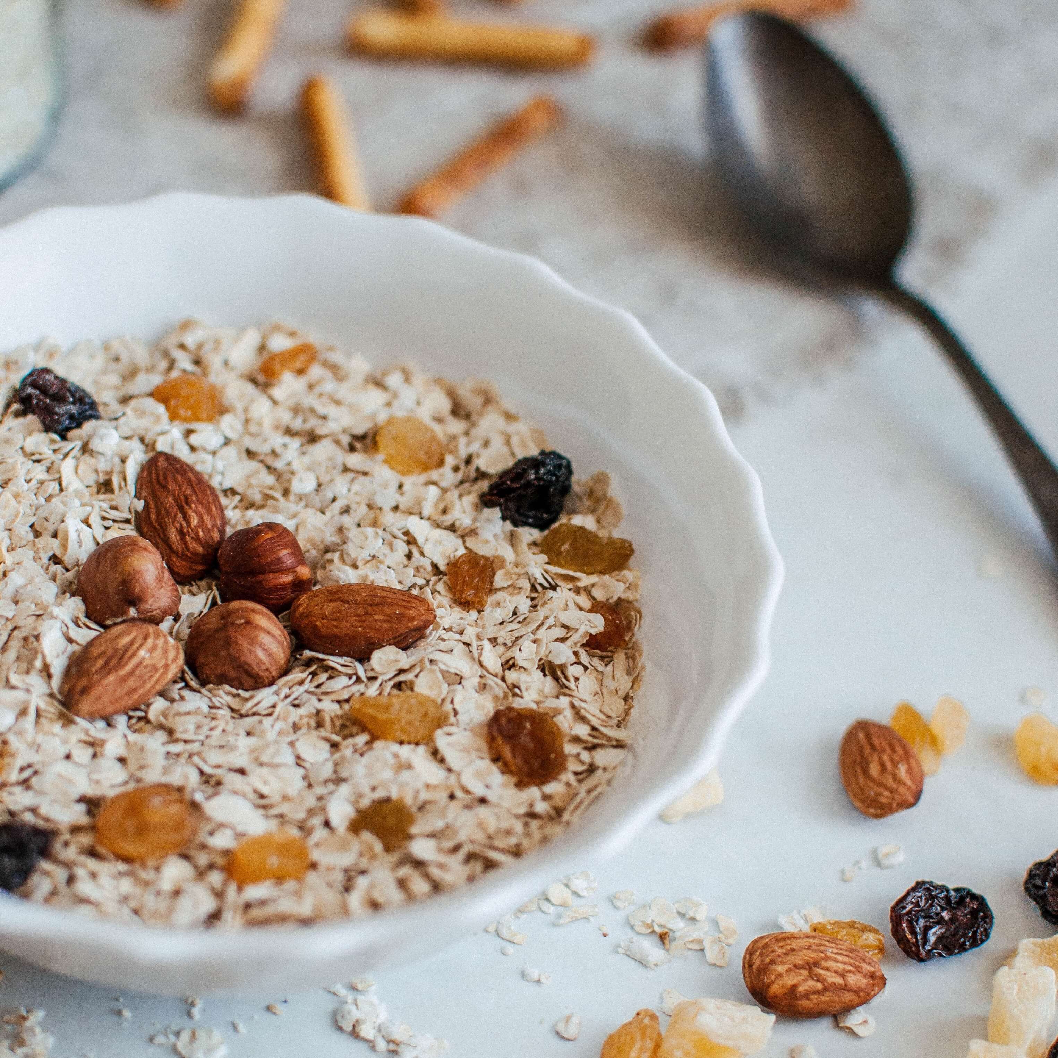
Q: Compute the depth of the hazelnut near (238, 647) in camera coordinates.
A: about 0.271 m
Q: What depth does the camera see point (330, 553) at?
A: about 0.295 m
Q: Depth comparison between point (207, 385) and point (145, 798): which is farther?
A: point (207, 385)
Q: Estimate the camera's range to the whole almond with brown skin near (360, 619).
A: about 0.278 m
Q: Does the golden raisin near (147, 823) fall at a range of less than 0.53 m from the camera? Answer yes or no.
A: yes
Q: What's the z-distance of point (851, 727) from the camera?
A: about 0.314 m
